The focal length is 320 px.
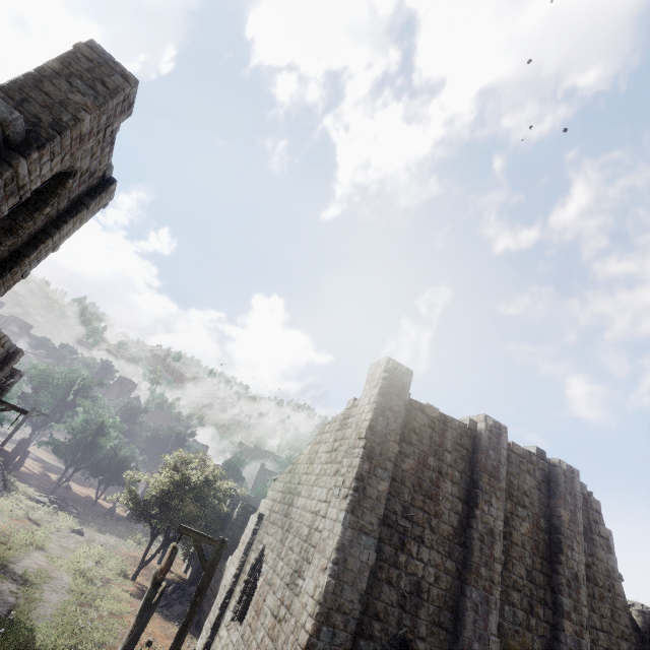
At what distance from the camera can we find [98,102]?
26.7 ft

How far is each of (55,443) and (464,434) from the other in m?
39.8

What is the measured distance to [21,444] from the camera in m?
35.5

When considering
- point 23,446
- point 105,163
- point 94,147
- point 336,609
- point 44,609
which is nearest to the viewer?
point 336,609

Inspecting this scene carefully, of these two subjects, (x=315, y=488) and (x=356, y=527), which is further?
(x=315, y=488)

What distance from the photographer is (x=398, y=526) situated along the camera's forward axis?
428 inches

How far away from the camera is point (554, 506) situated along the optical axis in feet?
44.6

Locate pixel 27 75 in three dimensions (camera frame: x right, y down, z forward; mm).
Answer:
(-6716, -5637, 7348)

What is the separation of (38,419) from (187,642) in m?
42.4

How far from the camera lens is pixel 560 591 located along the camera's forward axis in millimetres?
12016

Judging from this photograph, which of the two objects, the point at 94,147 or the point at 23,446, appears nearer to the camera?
the point at 94,147

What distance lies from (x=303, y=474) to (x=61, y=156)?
48.1ft

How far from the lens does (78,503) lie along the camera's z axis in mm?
35812

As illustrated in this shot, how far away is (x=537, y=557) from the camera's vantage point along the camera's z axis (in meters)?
12.5

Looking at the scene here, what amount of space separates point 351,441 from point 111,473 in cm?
3956

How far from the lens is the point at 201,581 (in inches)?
365

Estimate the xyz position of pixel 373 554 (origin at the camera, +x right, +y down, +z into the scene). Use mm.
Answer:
(1460, 6931, 9836)

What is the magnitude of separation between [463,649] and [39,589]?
681 inches

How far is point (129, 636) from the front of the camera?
11.0m

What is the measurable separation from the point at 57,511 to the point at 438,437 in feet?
112

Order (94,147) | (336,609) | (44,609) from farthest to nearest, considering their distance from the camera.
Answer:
(44,609), (94,147), (336,609)

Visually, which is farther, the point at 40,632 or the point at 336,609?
the point at 40,632

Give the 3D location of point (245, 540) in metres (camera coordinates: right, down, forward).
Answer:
(-4.17, 11.29, 17.00)
